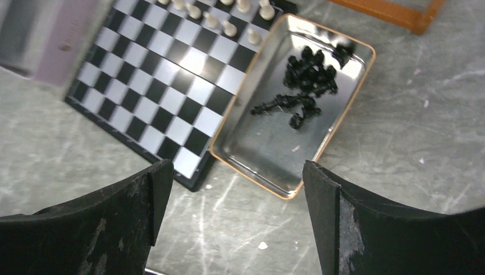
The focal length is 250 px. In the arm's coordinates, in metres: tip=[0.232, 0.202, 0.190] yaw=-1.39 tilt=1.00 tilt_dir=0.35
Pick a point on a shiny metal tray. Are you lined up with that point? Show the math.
Shiny metal tray: pixel (265, 149)
Where the gripper would land if lowered straight down: (279, 164)
Gap right in the image ≈ -0.019 m
Gap up in the image ≈ 0.021 m
Image right, in the arm's axes = (cos(yaw), sin(yaw)) = (cos(-1.39), sin(-1.39)) = (0.180, -0.984)
Image up, in the arm's axes = (-sin(yaw), cos(yaw)) = (0.984, 0.180)
Move = gap right × image right + gap up × image up = -0.019 × (0.180, -0.984) + 0.021 × (0.984, 0.180) = (0.017, 0.022) m
New position = tip + move = (0.232, 0.202) + (0.017, 0.022) = (0.249, 0.224) m
Distance to move = √(0.017² + 0.022²) = 0.028 m
Lined up (within 0.02 m)? 0.028 ≥ 0.02, so no
